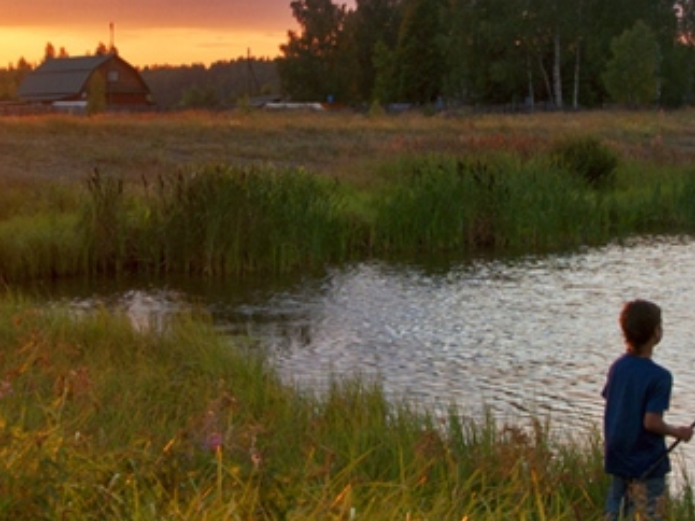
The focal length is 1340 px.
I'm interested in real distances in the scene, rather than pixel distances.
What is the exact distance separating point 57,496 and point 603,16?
75071mm

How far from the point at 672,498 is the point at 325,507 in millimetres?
3340

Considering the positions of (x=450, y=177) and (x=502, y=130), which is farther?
(x=502, y=130)

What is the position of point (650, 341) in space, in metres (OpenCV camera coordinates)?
(1.43, 0.38, 6.47)

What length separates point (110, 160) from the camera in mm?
36139

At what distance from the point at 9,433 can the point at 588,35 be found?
73280 millimetres

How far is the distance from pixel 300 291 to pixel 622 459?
14.4 meters

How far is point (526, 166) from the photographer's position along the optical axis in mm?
30607

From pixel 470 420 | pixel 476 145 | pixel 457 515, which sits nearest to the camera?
pixel 457 515

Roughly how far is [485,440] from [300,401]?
2.09m

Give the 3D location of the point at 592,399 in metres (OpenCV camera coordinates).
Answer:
(2.27, 1.28, 12.65)

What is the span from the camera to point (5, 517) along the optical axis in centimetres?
432

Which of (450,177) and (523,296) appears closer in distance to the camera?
(523,296)

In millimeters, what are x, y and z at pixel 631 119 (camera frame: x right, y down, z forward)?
(12683, -6339, 60562)

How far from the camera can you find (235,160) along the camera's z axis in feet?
121

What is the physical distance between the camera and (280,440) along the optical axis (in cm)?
828

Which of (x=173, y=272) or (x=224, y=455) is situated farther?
(x=173, y=272)

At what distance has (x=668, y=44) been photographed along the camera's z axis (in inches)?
3148

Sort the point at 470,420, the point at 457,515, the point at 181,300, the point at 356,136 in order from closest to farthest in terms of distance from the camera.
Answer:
the point at 457,515, the point at 470,420, the point at 181,300, the point at 356,136

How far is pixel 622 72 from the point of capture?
68.7 meters

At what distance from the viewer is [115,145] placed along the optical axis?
134ft

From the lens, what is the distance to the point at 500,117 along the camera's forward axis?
6713 cm

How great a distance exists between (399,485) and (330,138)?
40316mm
